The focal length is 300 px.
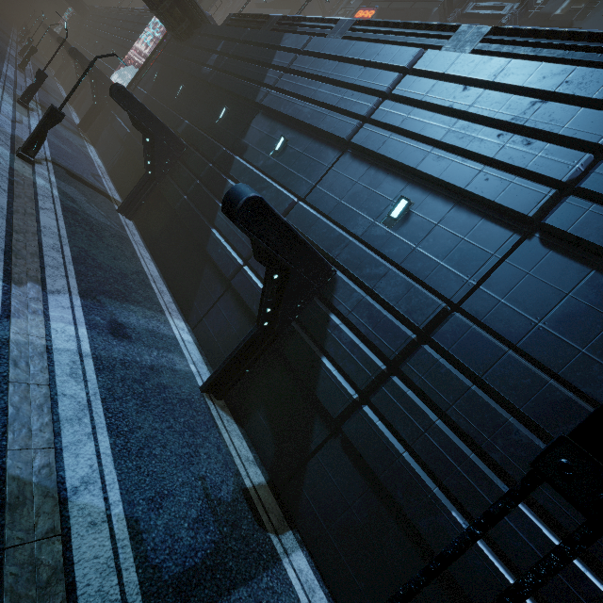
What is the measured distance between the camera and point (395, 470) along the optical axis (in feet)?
19.5

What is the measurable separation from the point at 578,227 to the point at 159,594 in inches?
358

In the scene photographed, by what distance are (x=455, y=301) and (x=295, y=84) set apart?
36.4ft

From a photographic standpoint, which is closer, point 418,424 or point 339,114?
point 418,424

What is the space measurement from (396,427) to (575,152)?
6.75 metres

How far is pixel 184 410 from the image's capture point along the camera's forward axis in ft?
23.8

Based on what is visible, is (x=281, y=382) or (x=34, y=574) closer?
(x=34, y=574)

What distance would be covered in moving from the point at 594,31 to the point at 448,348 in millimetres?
8526

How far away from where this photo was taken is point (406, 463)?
19.3 feet

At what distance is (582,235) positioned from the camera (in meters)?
5.66

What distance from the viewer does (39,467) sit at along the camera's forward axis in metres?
4.20

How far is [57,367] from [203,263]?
22.0 ft

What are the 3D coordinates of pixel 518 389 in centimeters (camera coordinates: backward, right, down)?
(-539, 388, 158)

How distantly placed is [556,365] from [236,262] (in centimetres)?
883

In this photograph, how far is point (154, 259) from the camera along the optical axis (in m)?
13.9

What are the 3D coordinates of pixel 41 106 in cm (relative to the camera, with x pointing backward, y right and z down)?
(-2245, -1933, -1449)

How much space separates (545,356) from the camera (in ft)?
18.1

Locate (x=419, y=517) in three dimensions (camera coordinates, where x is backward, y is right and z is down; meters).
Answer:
(-5.50, 2.16, 3.94)

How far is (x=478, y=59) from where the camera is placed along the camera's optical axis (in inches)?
321

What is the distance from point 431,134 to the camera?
26.7 feet

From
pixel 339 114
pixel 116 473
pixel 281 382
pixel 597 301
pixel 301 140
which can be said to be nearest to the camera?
pixel 116 473

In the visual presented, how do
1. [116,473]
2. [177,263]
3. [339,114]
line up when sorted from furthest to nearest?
1. [177,263]
2. [339,114]
3. [116,473]

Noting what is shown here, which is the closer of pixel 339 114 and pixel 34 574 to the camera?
pixel 34 574
